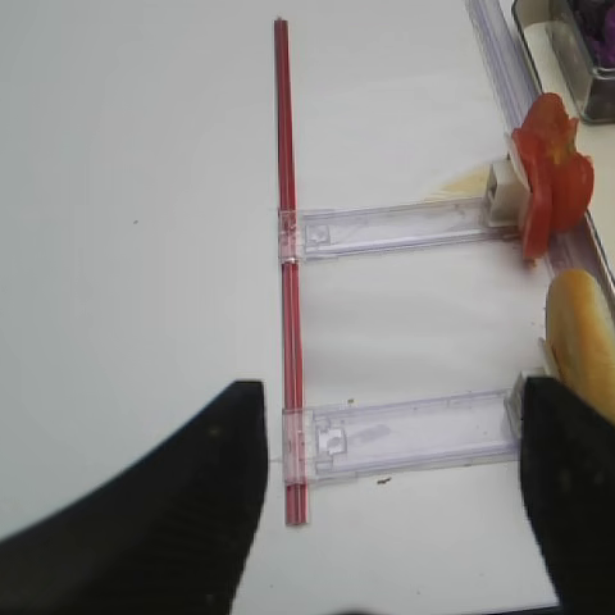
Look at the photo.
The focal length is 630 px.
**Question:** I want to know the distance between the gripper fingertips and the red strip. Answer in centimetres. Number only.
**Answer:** 21.6

